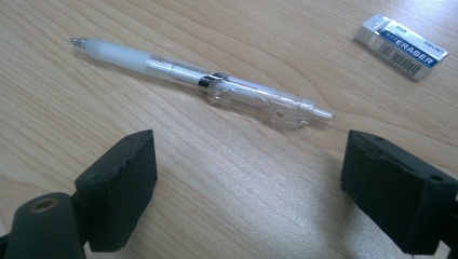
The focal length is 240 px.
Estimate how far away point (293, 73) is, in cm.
13.0
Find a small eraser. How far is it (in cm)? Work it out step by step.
Position in the image: (403, 48)
Opposite edges: (363, 22), (433, 66)
Span in the image = sqrt((433 - 363)^2 + (66 - 22)^2) = 83 px
True span: about 4.3 cm
Depth = focal length * true span / span in the image = 240 * 4.3 / 83 = 12.4 cm
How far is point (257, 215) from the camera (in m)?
0.10
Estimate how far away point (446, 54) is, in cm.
12.1
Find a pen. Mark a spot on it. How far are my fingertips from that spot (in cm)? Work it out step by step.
Where the fingertips would meet: at (247, 142), depth: about 11.2 cm
Pen: at (261, 104), depth: about 11.2 cm
Forward = object depth - fingertip depth = 11.2 - 11.2 = 0.0 cm
Right of the fingertips: about 0.7 cm
Down from the fingertips: about -1.8 cm
Distance = sqrt(forward^2 + right^2 + down^2) = sqrt(0.0^2 + 0.7^2 + (-1.8)^2) = 1.9 cm
